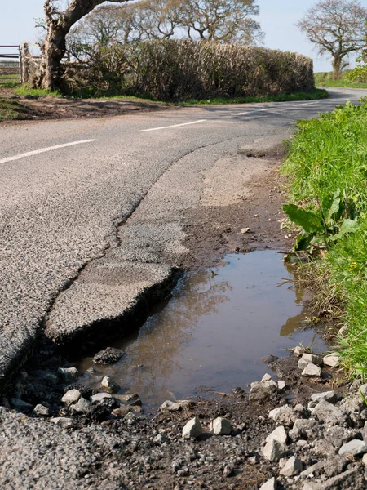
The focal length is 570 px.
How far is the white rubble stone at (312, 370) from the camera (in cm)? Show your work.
Edge pixels: (302, 371), (321, 371)
Actual size: about 9.5 cm
Apparent size = 321 - 302 = 19 px
Depth = focal length * actual size / apparent size = 570 * 9.5 / 19 = 285.0 cm
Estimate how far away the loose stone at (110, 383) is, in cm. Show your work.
Edge pixels: (102, 378), (117, 392)
Actual size: about 9.7 cm
Apparent size = sqrt((117 - 102)^2 + (392 - 378)^2) = 21 px
Depth = focal length * actual size / apparent size = 570 * 9.7 / 21 = 263.3 cm
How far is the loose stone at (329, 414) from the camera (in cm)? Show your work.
Edge pixels: (314, 407), (347, 424)
Actual size: about 15.3 cm
Apparent size = sqrt((347 - 314)^2 + (424 - 407)^2) = 37 px
Depth = focal length * actual size / apparent size = 570 * 15.3 / 37 = 235.7 cm
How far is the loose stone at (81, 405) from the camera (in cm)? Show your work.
Edge pixels: (74, 412), (88, 400)
Actual size: about 7.7 cm
Apparent size = sqrt((88 - 74)^2 + (412 - 400)^2) = 18 px
Depth = focal length * actual size / apparent size = 570 * 7.7 / 18 = 243.8 cm
